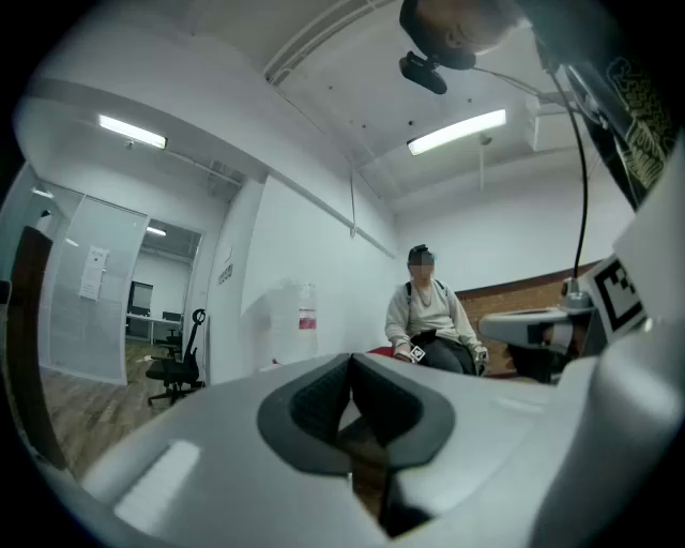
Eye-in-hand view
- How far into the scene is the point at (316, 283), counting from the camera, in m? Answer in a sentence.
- I'd say 1.20 m.
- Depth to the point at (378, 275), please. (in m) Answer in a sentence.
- It's 2.06 m away.
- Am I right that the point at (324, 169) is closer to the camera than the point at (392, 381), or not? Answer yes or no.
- no
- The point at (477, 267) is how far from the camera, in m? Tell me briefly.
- Estimated at 1.92 m.
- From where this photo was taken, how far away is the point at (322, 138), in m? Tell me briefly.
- Estimated at 1.59 m.
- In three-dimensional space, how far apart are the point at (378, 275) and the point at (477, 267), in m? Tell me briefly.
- ~1.47 m
